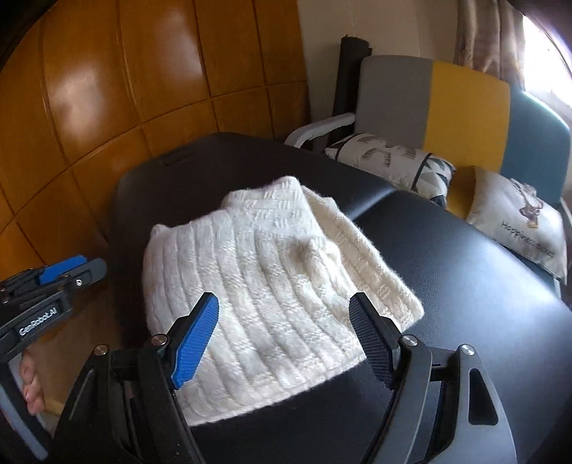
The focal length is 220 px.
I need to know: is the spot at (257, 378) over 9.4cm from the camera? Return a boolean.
true
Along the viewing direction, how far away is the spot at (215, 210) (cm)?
42.7cm
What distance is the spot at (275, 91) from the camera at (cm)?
118.8cm
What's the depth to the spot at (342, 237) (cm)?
25.1cm
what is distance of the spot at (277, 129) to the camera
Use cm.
133.5cm
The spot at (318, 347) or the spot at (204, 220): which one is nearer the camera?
the spot at (318, 347)
